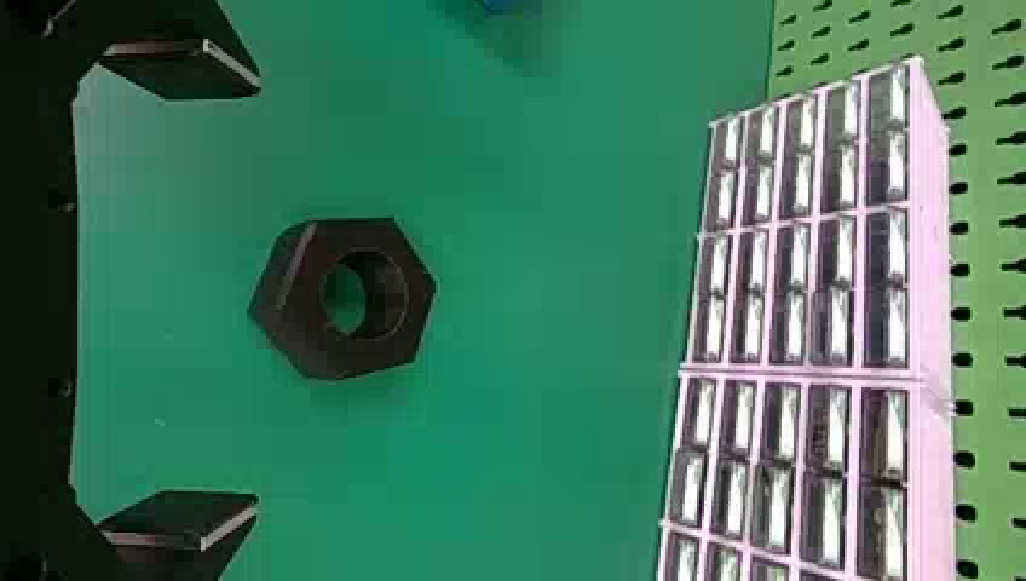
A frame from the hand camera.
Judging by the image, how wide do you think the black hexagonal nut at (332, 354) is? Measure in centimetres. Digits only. 9.8
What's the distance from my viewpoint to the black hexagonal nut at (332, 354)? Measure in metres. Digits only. 0.273
